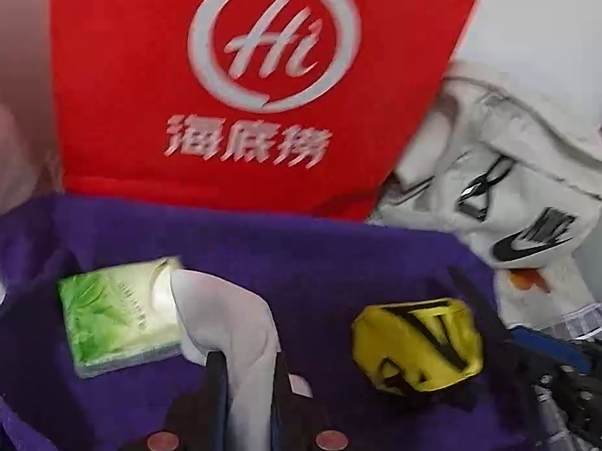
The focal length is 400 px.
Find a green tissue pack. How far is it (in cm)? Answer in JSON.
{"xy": [119, 315], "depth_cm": 20.9}
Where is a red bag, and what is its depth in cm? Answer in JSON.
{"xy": [249, 6], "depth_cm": 16.0}
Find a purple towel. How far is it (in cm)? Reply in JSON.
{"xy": [314, 267], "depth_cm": 28.5}
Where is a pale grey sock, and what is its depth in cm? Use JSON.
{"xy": [233, 331], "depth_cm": 12.2}
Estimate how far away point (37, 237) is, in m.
0.212
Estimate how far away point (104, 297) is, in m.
0.211
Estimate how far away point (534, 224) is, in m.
0.300
